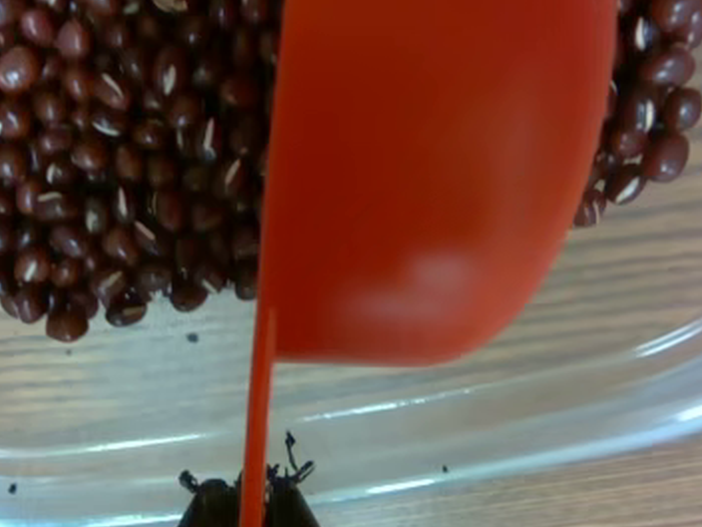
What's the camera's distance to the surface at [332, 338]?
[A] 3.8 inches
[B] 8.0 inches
[A]
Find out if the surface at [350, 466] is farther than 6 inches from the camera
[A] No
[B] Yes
[B]
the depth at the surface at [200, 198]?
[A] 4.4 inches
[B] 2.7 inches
[A]
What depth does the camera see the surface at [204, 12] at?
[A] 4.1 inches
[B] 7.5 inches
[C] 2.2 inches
[A]
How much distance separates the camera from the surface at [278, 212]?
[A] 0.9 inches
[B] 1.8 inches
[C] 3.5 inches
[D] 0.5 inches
[C]
